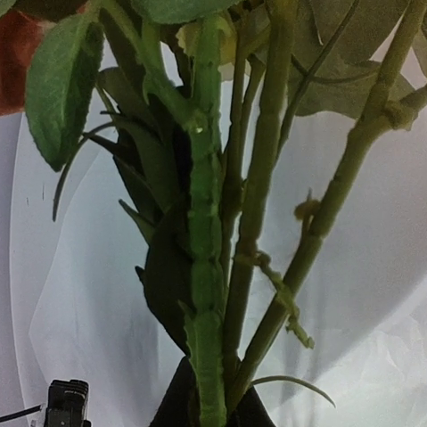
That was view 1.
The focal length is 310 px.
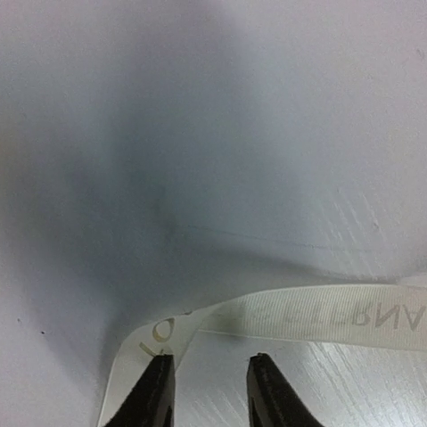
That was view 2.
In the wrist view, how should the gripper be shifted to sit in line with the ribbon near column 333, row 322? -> right by 4.1 cm, up by 0.9 cm
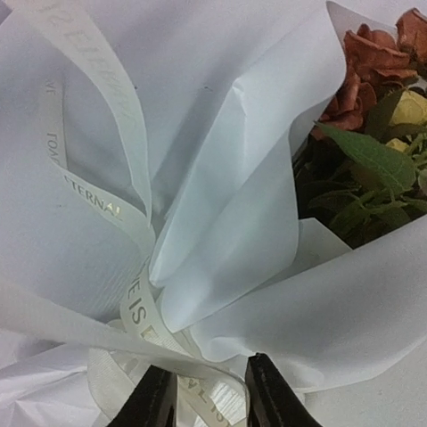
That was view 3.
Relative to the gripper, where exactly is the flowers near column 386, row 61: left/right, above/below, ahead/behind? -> right by 10.1 cm, up by 10.2 cm, forward by 10.7 cm
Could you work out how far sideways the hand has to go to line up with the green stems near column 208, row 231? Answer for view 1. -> left by 0.2 cm
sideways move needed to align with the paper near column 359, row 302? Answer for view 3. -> right by 4.7 cm
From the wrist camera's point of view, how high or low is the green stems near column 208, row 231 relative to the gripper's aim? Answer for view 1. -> up by 5.3 cm
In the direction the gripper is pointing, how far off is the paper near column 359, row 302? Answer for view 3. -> 0.7 cm
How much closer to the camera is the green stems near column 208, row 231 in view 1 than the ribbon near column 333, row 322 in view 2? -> 3.0 cm
